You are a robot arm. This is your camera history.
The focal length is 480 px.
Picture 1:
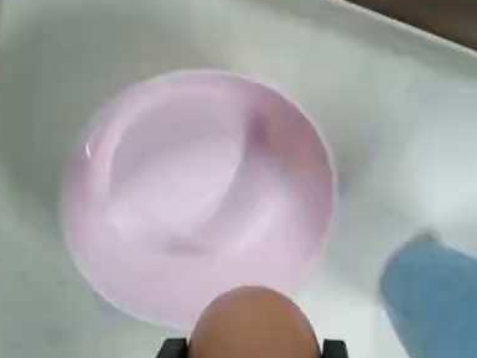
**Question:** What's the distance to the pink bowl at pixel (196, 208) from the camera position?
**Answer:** roughly 238 mm

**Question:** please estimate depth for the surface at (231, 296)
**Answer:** roughly 149 mm

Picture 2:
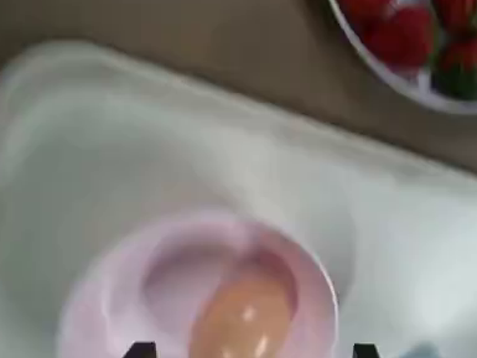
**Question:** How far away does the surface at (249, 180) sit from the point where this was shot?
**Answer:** roughly 241 mm

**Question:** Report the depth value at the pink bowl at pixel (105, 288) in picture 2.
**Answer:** roughly 205 mm

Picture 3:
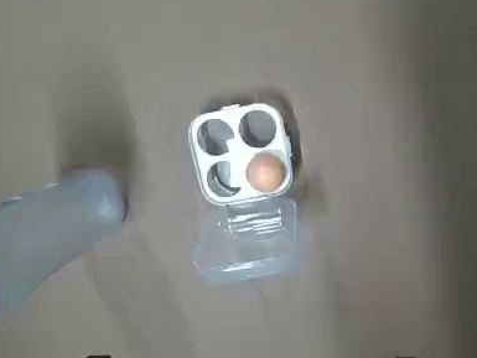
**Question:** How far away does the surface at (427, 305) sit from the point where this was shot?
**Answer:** roughly 544 mm

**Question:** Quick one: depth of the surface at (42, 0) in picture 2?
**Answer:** roughly 207 mm

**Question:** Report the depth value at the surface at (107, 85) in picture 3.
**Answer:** roughly 567 mm

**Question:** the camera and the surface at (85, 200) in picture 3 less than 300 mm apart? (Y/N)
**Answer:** N

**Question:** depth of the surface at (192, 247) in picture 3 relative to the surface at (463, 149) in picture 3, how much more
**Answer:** roughly 81 mm

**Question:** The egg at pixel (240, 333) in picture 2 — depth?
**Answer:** roughly 207 mm

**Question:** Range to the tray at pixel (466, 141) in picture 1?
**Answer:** roughly 283 mm

